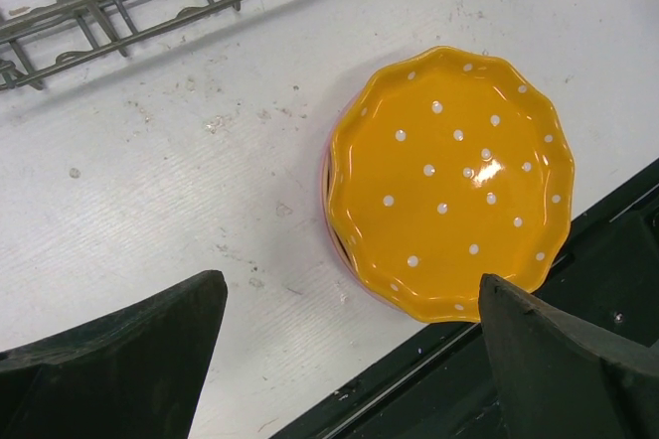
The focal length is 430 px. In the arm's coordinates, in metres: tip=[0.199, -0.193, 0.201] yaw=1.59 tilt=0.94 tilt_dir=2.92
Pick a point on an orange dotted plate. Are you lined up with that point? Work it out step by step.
Orange dotted plate: pixel (447, 191)
Going straight down, the gripper lands at: (284, 256)
Error right in the picture ≈ 0.113 m
Error up in the picture ≈ 0.049 m
Picture right, in the arm's axes = (cos(yaw), sin(yaw)) = (cos(1.59), sin(1.59)) = (-0.019, 1.000)
Picture up, in the arm's axes = (-sin(yaw), cos(yaw)) = (-1.000, -0.019)
Move = error right · picture right + error up · picture up = 0.113 · (-0.019, 1.000) + 0.049 · (-1.000, -0.019) = (-0.051, 0.112) m
New position = tip + move = (0.199, -0.193) + (-0.051, 0.112) = (0.148, -0.081) m
Length of the move = √((-0.051)² + 0.112²) = 0.123 m
Lined up (within 0.02 m)? 0.123 ≥ 0.02, so no
